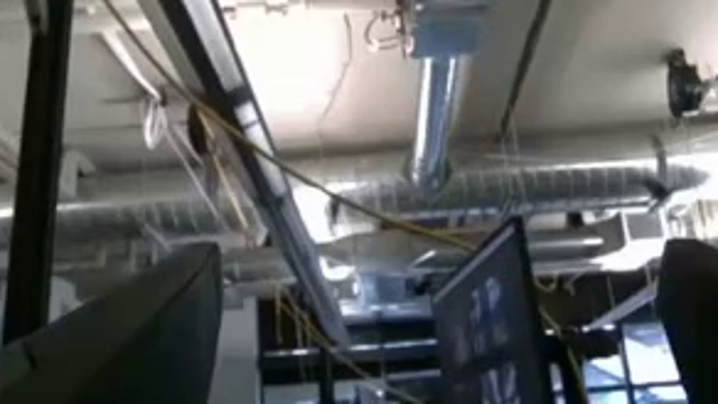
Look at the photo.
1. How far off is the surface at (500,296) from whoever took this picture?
3.9 feet
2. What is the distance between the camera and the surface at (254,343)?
15.4 feet
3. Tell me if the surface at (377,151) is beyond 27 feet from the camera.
no
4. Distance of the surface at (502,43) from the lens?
10.3 feet
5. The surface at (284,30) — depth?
9.6 feet
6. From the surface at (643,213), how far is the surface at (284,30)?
8.2 feet
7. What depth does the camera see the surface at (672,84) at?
11.2 feet
